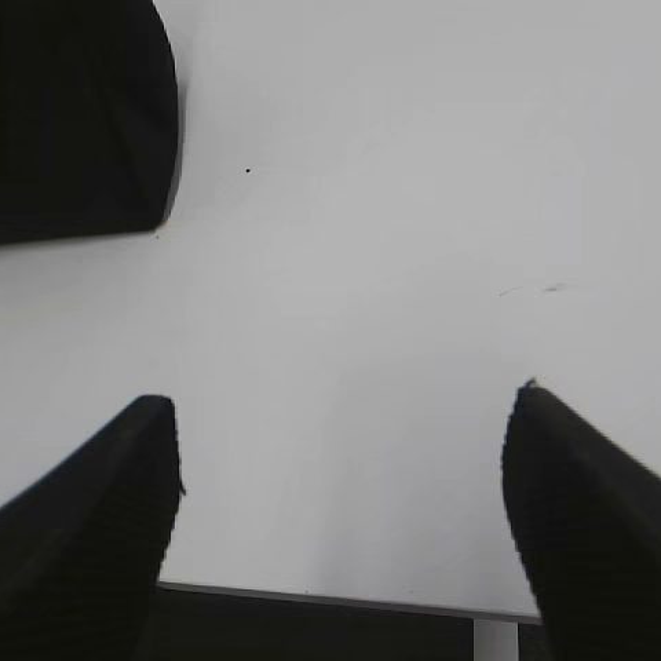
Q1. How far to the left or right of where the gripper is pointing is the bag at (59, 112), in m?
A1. left by 0.151 metres

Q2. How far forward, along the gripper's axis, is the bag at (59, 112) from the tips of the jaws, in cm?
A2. about 29.2 centimetres

